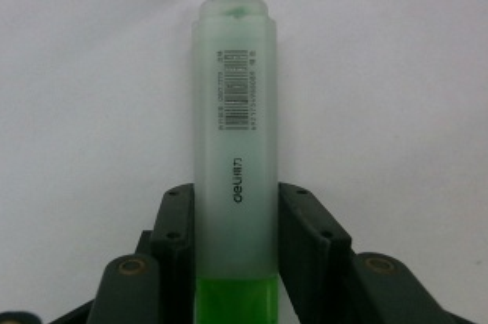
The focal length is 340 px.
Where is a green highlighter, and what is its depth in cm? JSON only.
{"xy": [233, 27], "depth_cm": 8.4}
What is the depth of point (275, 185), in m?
0.088
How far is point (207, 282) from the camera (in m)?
0.086
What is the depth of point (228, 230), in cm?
8.4
